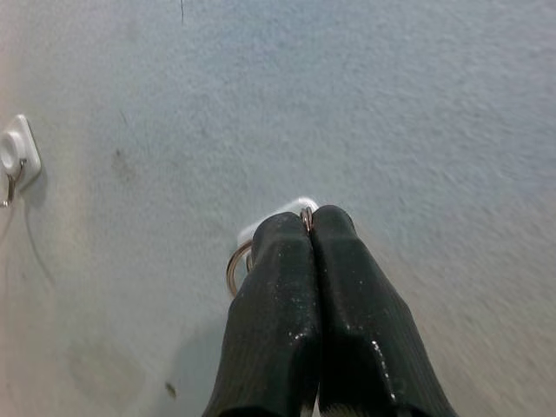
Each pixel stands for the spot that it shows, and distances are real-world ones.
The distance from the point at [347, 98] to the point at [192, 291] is 115 millimetres.
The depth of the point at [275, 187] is 141 millimetres.
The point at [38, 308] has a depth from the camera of 260 millimetres.
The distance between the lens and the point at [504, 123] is 100 millimetres.
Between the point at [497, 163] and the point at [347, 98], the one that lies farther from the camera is the point at [347, 98].
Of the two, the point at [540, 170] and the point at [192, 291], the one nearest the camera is the point at [540, 170].
